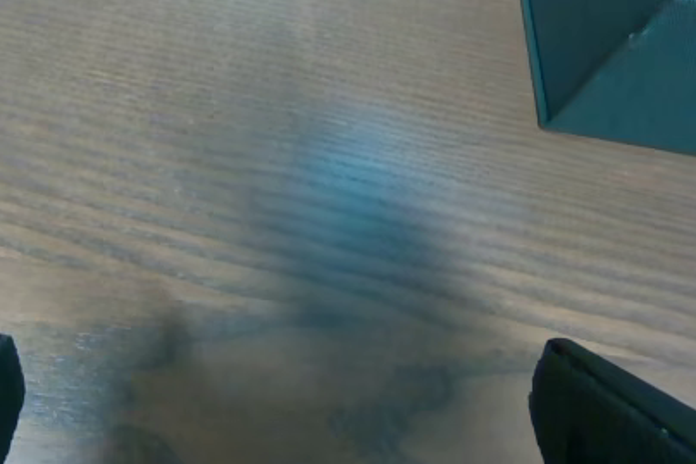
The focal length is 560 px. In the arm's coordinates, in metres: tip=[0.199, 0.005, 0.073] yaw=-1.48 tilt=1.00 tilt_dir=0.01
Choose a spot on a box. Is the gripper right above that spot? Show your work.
Box: at (676, 66)
Going straight down, the gripper lands at: (231, 426)
Error right in the picture ~ 0.147 m
Error up in the picture ~ 0.113 m
Picture right, in the arm's axes = (cos(yaw), sin(yaw)) = (cos(-1.48), sin(-1.48)) = (0.091, -0.996)
Picture up, in the arm's axes = (-sin(yaw), cos(yaw)) = (0.996, 0.091)
Move = error right * picture right + error up * picture up = 0.147 * (0.091, -0.996) + 0.113 * (0.996, 0.091) = (0.126, -0.136) m
New position = tip + move = (0.199, 0.005) + (0.126, -0.136) = (0.325, -0.131) m
Distance to move = sqrt(0.126**2 + (-0.136)**2) = 0.185 m
Lined up (within 0.02 m)? 0.185 >= 0.02, so no
